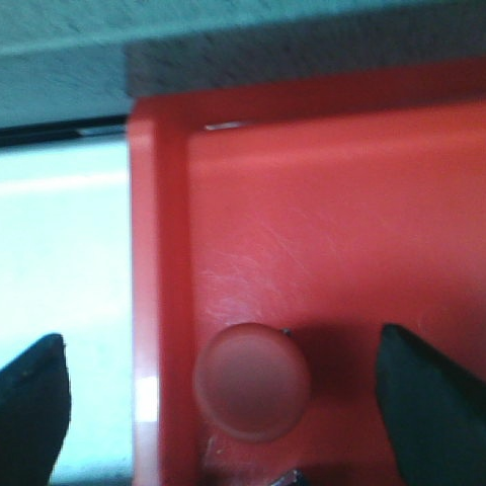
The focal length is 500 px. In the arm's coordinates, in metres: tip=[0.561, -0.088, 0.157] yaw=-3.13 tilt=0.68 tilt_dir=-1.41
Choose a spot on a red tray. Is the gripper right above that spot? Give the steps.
Red tray: pixel (327, 208)
Spot straight below the gripper: (248, 374)
Error right in the picture ≈ 0.036 m
Error up in the picture ≈ 0.080 m
Picture right, in the arm's axes = (cos(yaw), sin(yaw)) = (cos(-3.13), sin(-3.13)) = (-1.000, -0.012)
Picture up, in the arm's axes = (-sin(yaw), cos(yaw)) = (0.012, -1.000)
Move = error right × picture right + error up × picture up = 0.036 × (-1.000, -0.012) + 0.080 × (0.012, -1.000) = (-0.035, -0.080) m
Target = tip + move = (0.561, -0.088) + (-0.035, -0.080) = (0.526, -0.168) m
Distance to move = √((-0.035)² + (-0.080)²) = 0.087 m
Lined up (within 0.02 m)? 0.087 ≥ 0.02, so no
